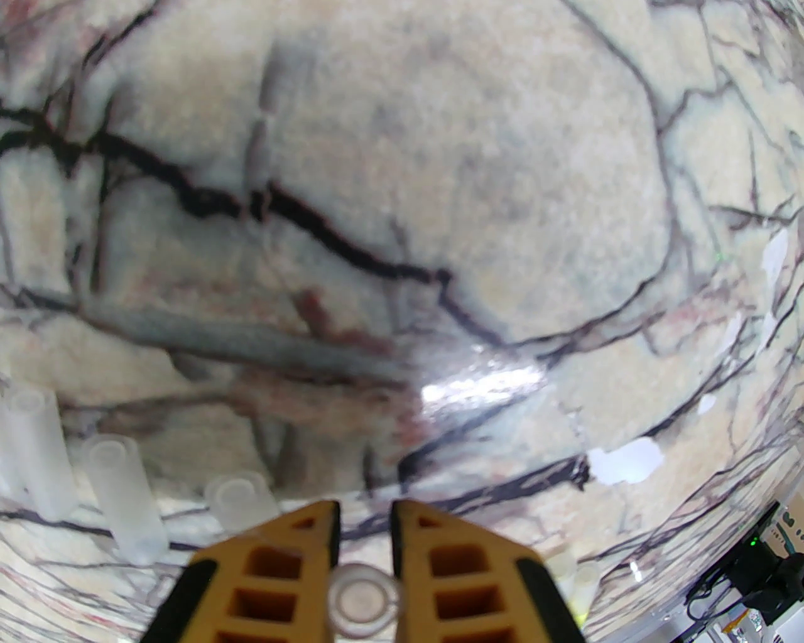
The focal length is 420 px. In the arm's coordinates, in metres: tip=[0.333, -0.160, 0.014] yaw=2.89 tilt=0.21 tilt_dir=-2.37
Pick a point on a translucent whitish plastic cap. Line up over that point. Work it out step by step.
Translucent whitish plastic cap: pixel (364, 599)
Where the gripper would land: (340, 485)
Gap right in the picture ≈ -0.002 m
Gap up in the picture ≈ 0.011 m (measured parallel to the ground, though from here the point appears below the landing spot)
Picture right, in the arm's axes = (cos(yaw), sin(yaw)) = (cos(2.89), sin(2.89)) = (-0.969, 0.249)
Picture up, in the arm's axes = (-sin(yaw), cos(yaw)) = (-0.249, -0.969)
Move = gap right × picture right + gap up × picture up = -0.002 × (-0.969, 0.249) + 0.011 × (-0.249, -0.969) = (-0.001, -0.011) m
New position = tip + move = (0.333, -0.160) + (-0.001, -0.011) = (0.332, -0.171) m
Distance to move = √((-0.001)² + (-0.011)²) = 0.011 m
Lined up to begin with (within 0.02 m)? 0.011 < 0.02, so yes
